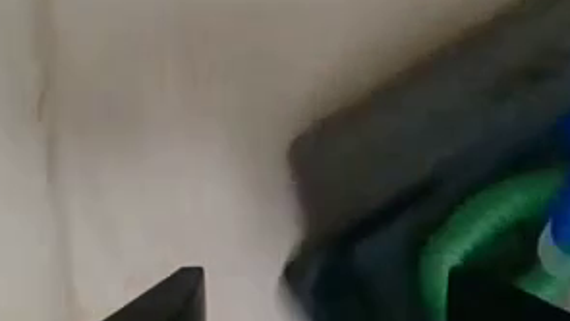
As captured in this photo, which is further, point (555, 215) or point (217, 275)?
point (217, 275)

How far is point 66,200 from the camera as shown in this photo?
0.430 ft

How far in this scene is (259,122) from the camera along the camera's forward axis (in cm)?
13.8

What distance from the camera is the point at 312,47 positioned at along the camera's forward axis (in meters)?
0.134

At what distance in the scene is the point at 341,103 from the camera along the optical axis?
0.142 meters

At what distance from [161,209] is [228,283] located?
28mm

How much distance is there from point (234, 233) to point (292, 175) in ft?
0.064

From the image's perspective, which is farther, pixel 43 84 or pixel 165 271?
pixel 165 271

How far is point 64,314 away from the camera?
0.143 m

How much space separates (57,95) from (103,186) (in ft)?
0.072

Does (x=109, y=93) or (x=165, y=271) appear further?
(x=165, y=271)

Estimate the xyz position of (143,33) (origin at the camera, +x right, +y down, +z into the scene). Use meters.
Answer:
(-0.027, -0.024, 0.121)

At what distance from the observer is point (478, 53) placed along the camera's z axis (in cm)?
13.9

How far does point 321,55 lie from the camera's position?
13.6 centimetres

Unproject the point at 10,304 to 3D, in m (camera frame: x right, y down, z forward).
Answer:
(-0.061, 0.032, 0.137)

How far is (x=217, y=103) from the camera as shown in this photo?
13.2 centimetres

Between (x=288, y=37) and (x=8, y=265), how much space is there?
77 mm

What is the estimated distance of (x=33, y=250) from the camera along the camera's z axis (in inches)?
5.27

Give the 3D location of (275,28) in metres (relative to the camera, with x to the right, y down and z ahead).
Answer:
(-0.002, -0.027, 0.129)

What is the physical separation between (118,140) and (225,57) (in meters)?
0.028

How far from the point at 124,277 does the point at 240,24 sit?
64 millimetres
